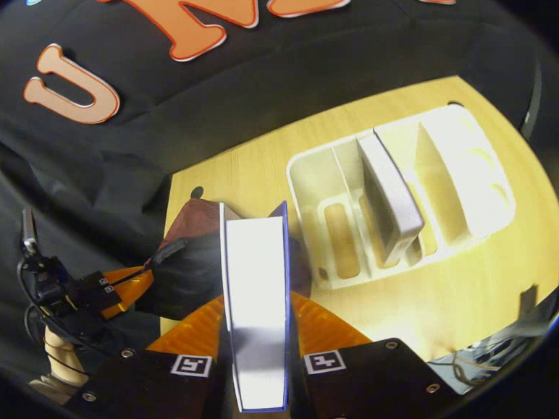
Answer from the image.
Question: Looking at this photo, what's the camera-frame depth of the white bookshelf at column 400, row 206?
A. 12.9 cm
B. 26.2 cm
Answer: B

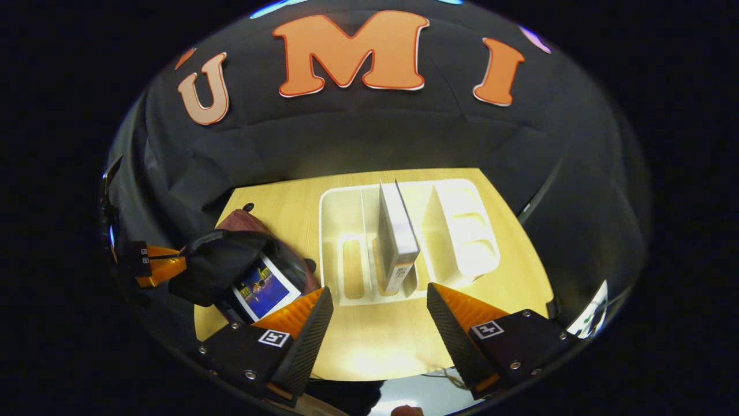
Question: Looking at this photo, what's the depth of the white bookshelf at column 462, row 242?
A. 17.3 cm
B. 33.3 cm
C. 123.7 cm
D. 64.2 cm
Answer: B

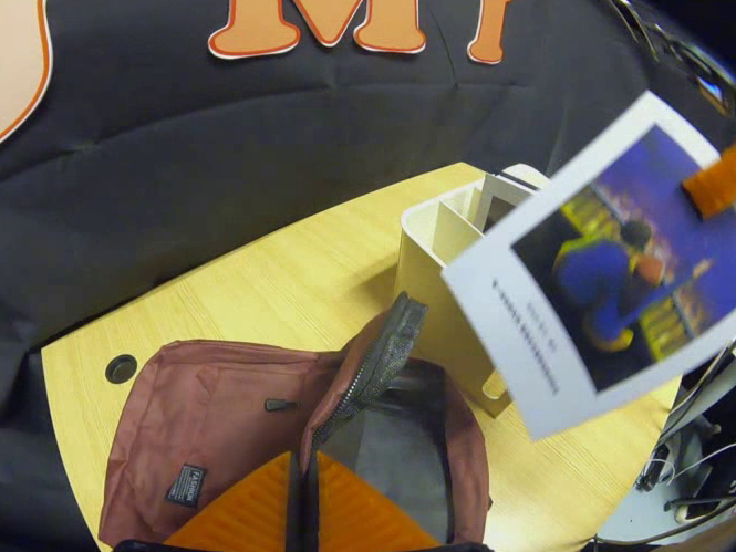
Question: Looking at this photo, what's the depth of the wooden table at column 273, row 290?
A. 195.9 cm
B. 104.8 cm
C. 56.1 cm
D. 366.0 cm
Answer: C

